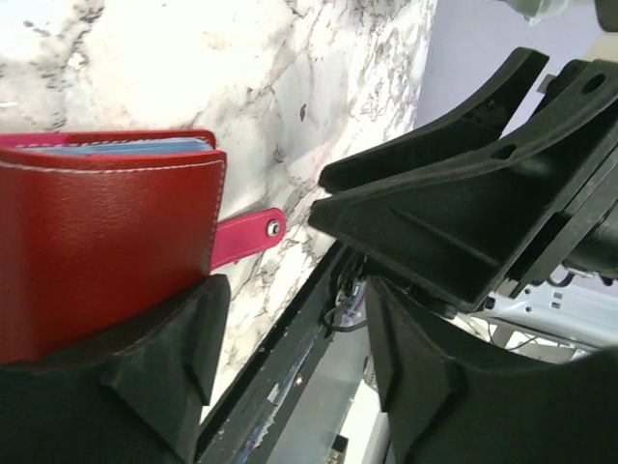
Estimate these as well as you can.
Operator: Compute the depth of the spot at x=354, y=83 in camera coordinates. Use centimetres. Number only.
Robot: 28.9
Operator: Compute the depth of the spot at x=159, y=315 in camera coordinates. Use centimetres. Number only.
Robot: 9.9
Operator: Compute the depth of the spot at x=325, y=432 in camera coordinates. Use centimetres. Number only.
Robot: 63.0
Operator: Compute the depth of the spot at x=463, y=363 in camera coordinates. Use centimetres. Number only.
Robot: 6.4
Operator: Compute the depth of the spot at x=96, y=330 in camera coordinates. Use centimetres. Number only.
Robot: 9.4
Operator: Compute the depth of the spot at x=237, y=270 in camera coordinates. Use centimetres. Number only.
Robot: 19.5
